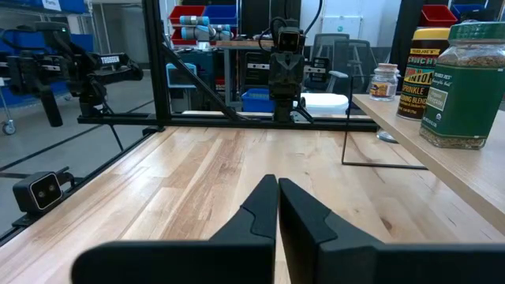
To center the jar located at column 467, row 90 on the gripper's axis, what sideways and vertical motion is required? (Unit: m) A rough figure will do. right: 0.17 m, up: 0.02 m
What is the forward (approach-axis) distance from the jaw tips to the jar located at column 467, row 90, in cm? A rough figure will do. 12 cm
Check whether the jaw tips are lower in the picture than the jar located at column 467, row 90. yes
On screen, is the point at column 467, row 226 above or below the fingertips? below
